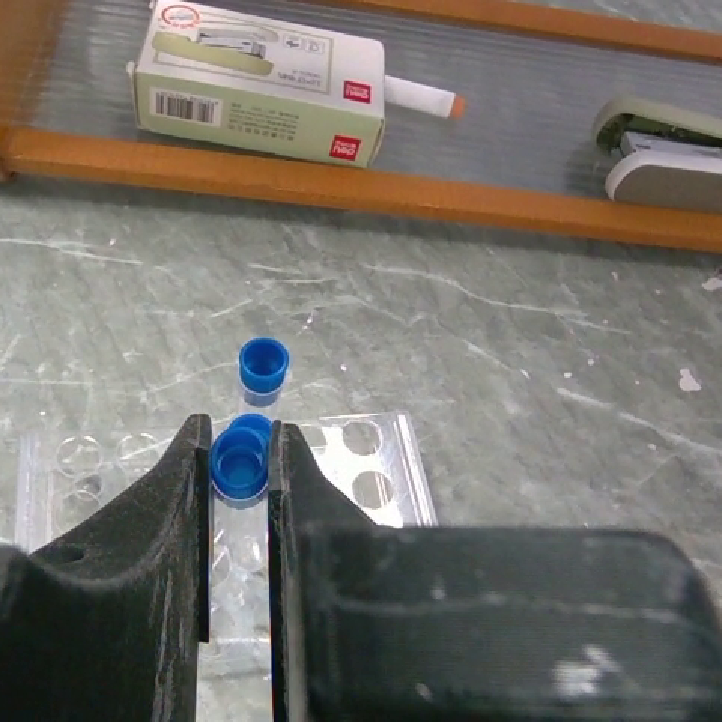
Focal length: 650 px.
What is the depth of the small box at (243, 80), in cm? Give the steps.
Actual size: about 11.0 cm
Endpoints: (137, 61), (382, 106)
Size in the image = sqrt((382 - 137)^2 + (106 - 61)^2) = 249 px
Distance from the camera = focal length * actual size / size in the image = 650 * 11.0 / 249 = 28.7 cm
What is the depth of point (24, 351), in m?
0.262
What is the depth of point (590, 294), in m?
0.324
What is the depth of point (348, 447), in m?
0.261
